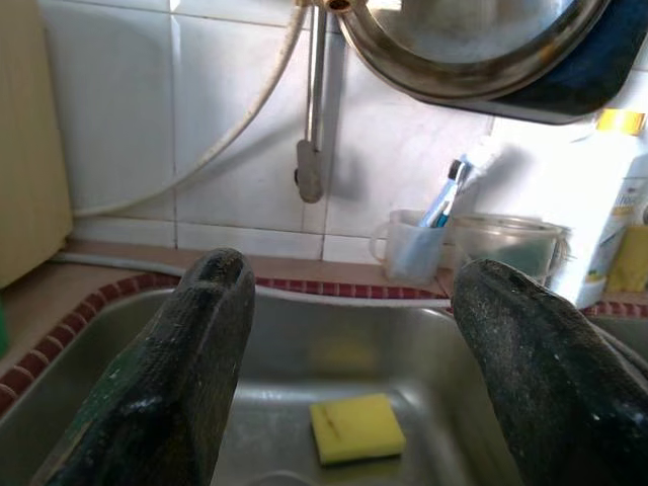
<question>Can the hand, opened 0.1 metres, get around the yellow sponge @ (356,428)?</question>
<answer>yes</answer>
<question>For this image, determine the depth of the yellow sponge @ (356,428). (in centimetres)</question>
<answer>45.4 centimetres</answer>
